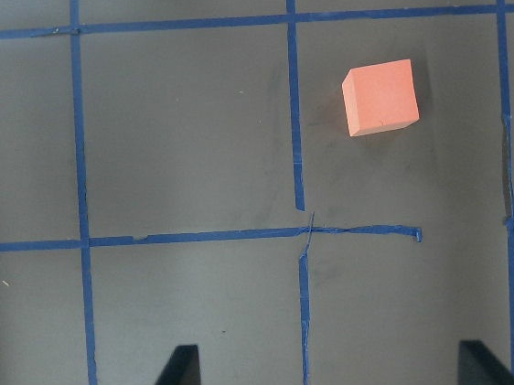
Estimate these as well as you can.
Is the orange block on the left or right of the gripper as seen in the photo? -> right
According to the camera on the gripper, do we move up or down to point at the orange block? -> up
